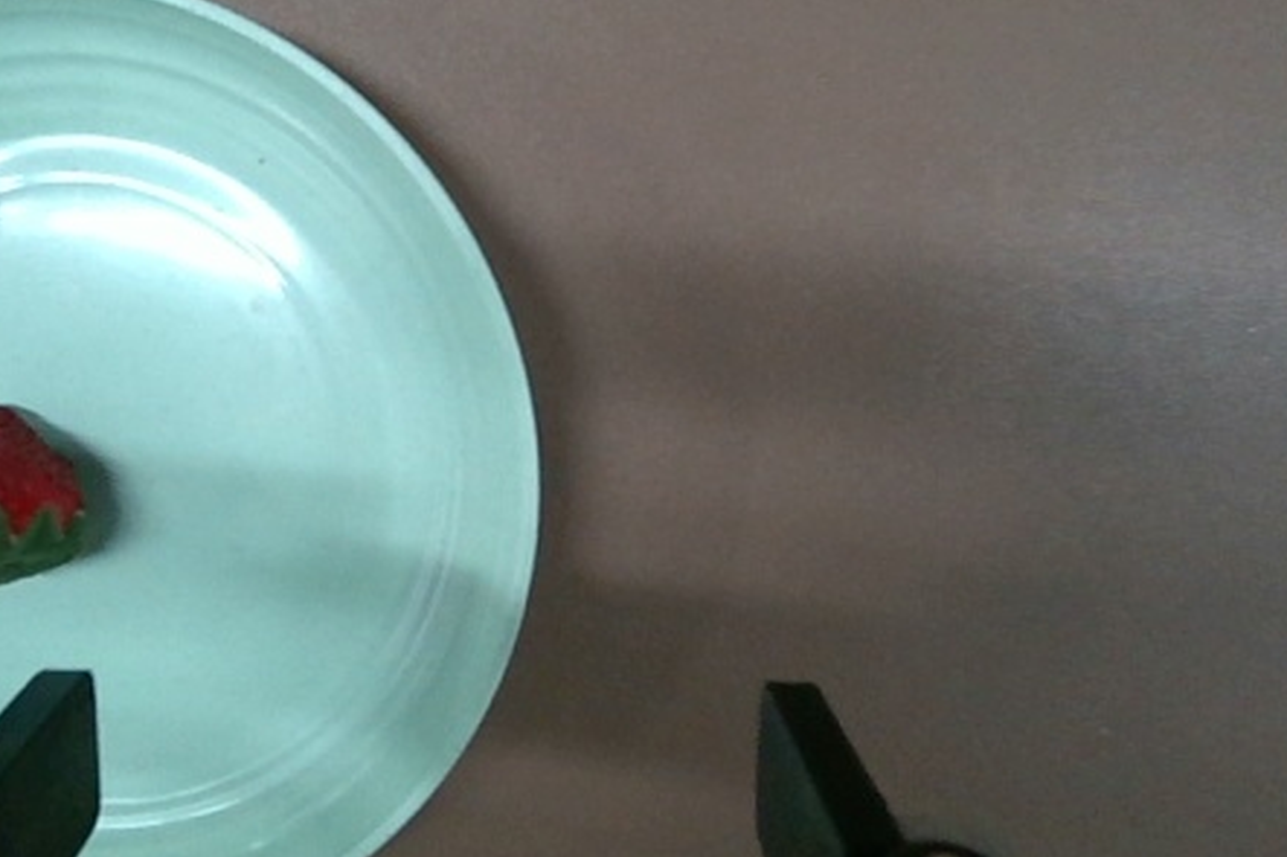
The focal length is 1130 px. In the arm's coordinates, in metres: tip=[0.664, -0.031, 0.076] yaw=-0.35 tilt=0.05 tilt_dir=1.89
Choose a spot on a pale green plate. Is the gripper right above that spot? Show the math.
Pale green plate: at (347, 190)
Spot straight below the gripper: (459, 618)
Error right in the picture: about -0.021 m
Error up in the picture: about 0.085 m
Picture right, in the arm's axes = (cos(yaw), sin(yaw)) = (cos(-0.35), sin(-0.35)) = (0.939, -0.343)
Picture up, in the arm's axes = (-sin(yaw), cos(yaw)) = (0.343, 0.939)
Move = error right * picture right + error up * picture up = -0.021 * (0.939, -0.343) + 0.085 * (0.343, 0.939) = (0.009, 0.087) m
Goal = tip + move = (0.664, -0.031) + (0.009, 0.087) = (0.673, 0.056) m
Distance to move = sqrt(0.009^2 + 0.087^2) = 0.087 m
Lined up (within 0.02 m)? 0.087 >= 0.02, so no
